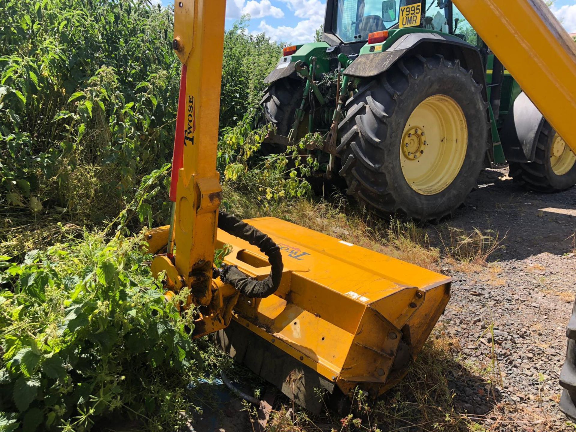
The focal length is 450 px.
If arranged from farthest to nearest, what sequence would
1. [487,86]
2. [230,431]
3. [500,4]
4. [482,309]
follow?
[487,86], [482,309], [230,431], [500,4]

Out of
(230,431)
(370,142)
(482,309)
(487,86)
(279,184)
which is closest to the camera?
(230,431)

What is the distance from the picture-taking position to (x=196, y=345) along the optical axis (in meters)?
2.19

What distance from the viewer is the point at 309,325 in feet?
6.40

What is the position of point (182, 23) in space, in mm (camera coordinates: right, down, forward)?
(-374, -683, 1581)

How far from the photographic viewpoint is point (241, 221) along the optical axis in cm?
180

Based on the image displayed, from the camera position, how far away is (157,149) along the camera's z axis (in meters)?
3.55

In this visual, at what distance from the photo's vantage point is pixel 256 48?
8.22 metres

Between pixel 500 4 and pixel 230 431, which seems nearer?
pixel 500 4

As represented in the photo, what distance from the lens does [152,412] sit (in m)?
1.73

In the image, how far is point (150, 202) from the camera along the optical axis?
11.3ft

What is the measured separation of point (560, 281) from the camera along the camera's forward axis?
3.01 meters

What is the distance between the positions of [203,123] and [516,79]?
101 cm

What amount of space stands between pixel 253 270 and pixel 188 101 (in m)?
0.90

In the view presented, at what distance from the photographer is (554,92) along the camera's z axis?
1.19m

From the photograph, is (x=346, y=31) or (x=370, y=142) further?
(x=346, y=31)

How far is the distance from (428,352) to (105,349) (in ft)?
4.94

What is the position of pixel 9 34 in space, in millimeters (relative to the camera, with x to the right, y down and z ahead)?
(-1962, -1277, 3139)

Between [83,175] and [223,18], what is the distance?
2.05 m

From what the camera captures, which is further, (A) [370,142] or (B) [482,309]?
(A) [370,142]

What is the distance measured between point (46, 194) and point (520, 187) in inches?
207

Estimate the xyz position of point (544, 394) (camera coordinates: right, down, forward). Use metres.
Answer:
(1.17, 0.82, 2.04)

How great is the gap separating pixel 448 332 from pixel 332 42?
3.29m
